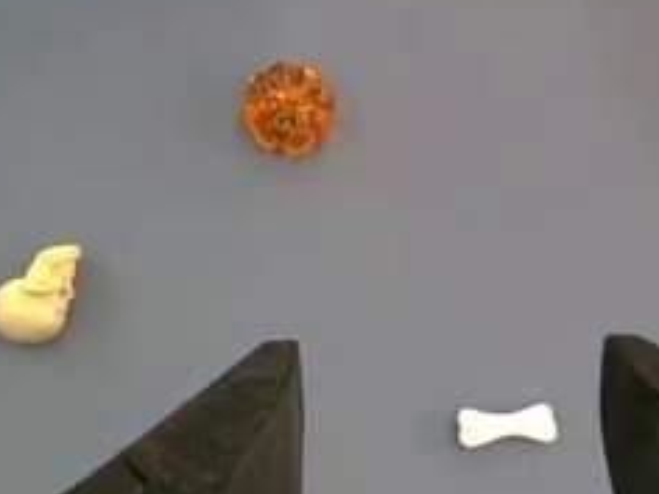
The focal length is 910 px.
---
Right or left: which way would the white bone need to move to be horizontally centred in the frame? Left
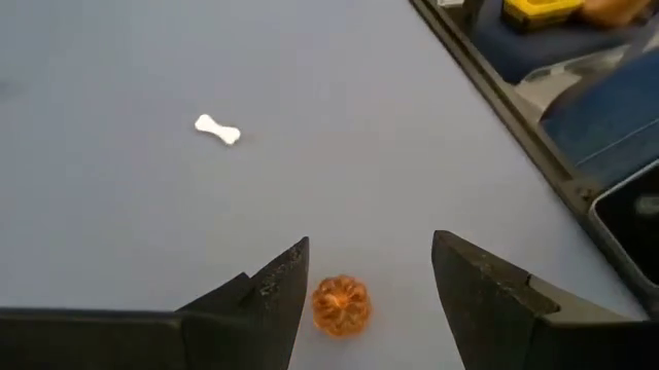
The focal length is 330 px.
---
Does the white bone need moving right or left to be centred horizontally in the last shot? Right
